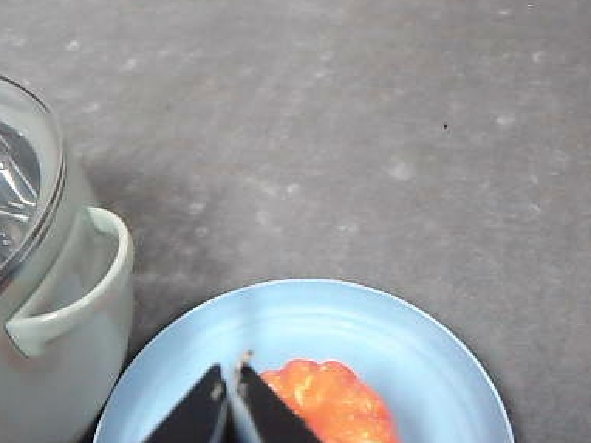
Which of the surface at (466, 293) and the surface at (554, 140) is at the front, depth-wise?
surface at (466, 293)
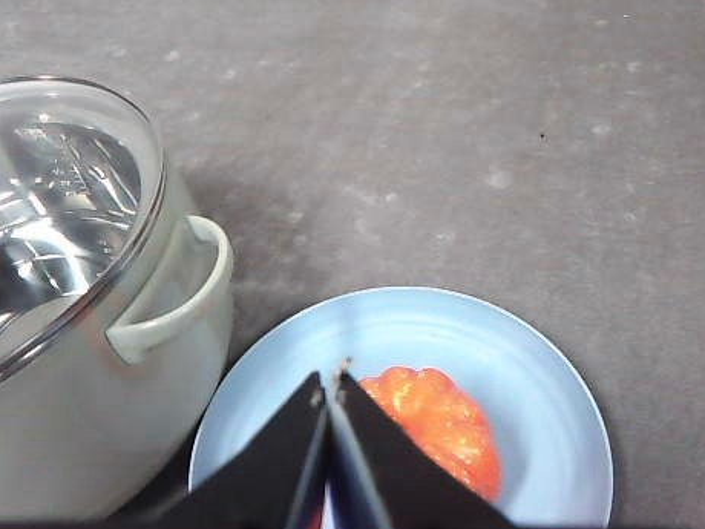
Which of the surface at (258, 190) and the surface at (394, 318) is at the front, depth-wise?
surface at (394, 318)
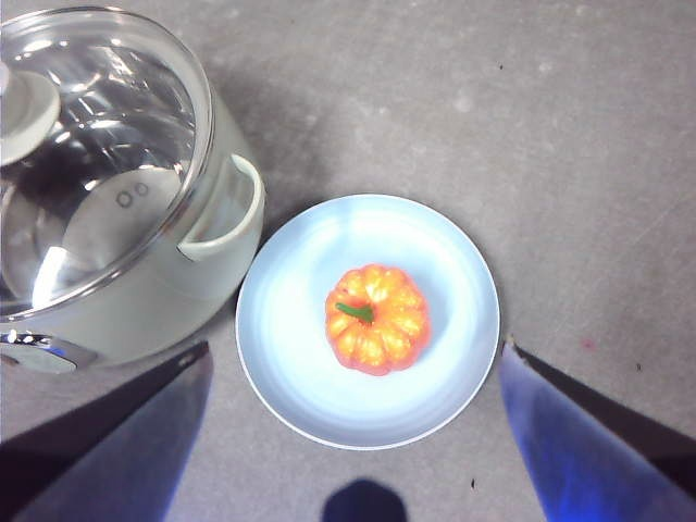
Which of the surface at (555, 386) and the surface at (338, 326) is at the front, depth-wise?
surface at (555, 386)
